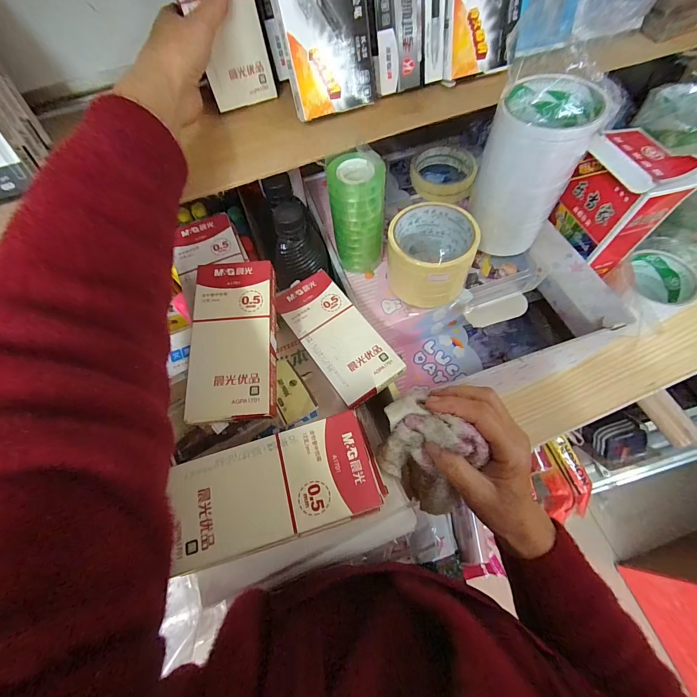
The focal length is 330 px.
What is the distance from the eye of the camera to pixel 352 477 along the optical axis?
0.224m

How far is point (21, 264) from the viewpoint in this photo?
16.8 cm

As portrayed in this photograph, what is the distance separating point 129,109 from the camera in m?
0.234

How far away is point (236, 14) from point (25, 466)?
1.358ft

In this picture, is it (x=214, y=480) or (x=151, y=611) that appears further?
(x=214, y=480)

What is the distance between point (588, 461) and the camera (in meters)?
0.734

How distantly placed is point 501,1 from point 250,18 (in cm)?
24.9

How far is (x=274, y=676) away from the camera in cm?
17.6

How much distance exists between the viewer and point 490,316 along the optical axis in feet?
1.292

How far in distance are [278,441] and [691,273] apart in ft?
1.729

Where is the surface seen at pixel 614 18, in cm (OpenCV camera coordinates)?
(29.1, -36.1, 35.8)

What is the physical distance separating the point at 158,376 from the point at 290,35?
31.8cm

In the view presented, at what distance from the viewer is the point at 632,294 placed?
0.357 meters

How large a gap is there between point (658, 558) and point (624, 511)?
1.588 ft

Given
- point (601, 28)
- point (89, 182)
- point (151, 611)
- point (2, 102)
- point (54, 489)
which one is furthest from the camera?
point (601, 28)

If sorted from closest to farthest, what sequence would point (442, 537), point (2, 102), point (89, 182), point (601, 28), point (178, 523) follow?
point (89, 182) < point (178, 523) < point (2, 102) < point (601, 28) < point (442, 537)

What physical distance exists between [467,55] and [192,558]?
0.516 meters

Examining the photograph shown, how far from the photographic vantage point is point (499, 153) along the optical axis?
0.312 metres

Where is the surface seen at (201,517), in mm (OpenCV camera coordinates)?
(-98, 112, 218)

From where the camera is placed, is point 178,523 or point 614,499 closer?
point 178,523

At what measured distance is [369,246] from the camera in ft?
1.204

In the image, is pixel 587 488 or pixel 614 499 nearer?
pixel 587 488

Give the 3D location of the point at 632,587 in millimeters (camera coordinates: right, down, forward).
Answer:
(983, 826, 1133)
